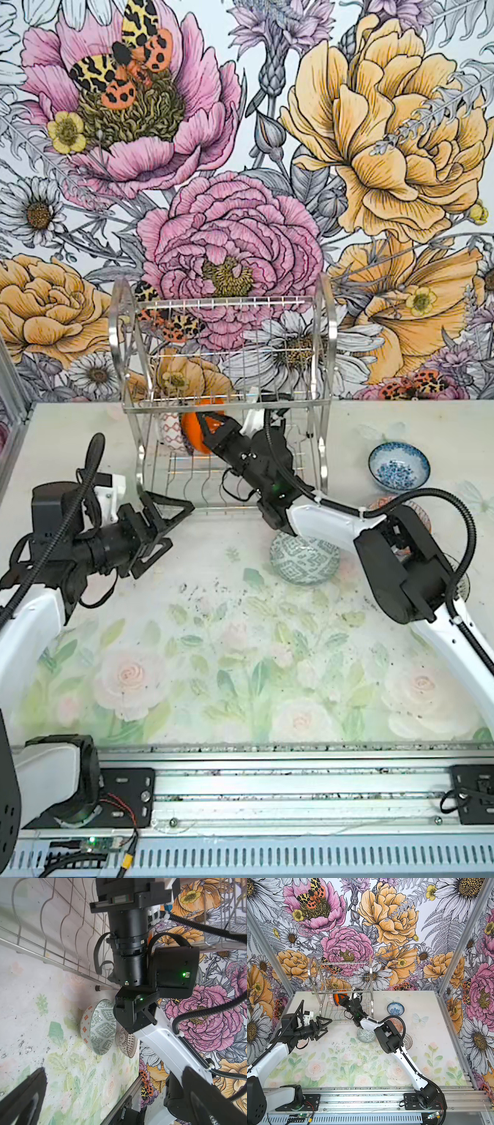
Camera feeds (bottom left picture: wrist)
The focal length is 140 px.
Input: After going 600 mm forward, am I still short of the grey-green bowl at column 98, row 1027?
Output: no
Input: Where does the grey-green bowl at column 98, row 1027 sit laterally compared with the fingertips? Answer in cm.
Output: About 4.0 cm to the left, I think.
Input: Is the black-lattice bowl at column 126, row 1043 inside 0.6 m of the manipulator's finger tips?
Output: yes
